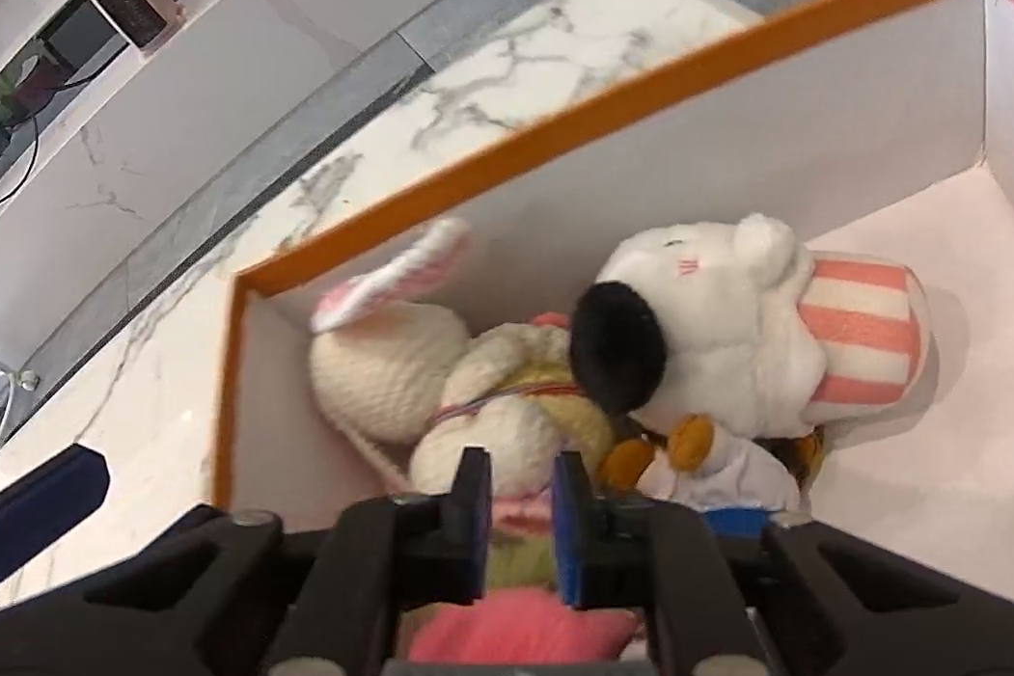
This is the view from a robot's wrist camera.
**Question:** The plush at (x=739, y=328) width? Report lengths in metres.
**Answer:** Best guess: 0.066 m.

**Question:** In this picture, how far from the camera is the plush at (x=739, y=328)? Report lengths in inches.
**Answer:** Maybe 7.9 in.

